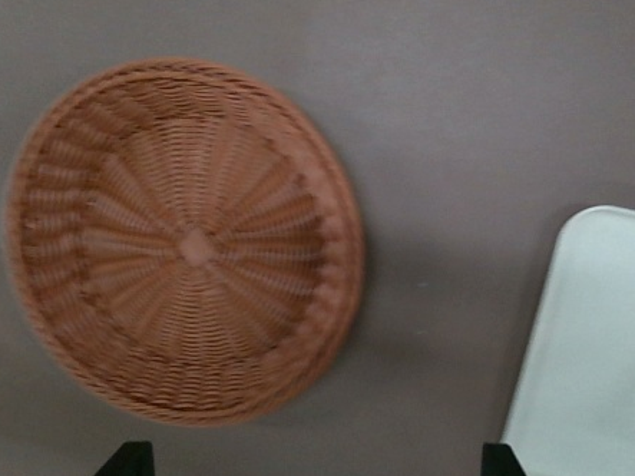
The distance from the camera to the point at (306, 211) is 0.463 metres.
The point at (306, 211) lies at a distance from the point at (548, 362) of about 0.244 metres.
The vector from the point at (293, 253) to the point at (303, 308) has a length of 0.049 metres.
The range from the camera to the point at (188, 168) is 0.479 metres.
The point at (126, 210) has a depth from the camera of 0.496 metres.
From the look of it, the point at (105, 351) is 0.498 metres from the camera.
The Euclidean distance from the point at (188, 168) to the point at (105, 351) measures 0.177 metres.
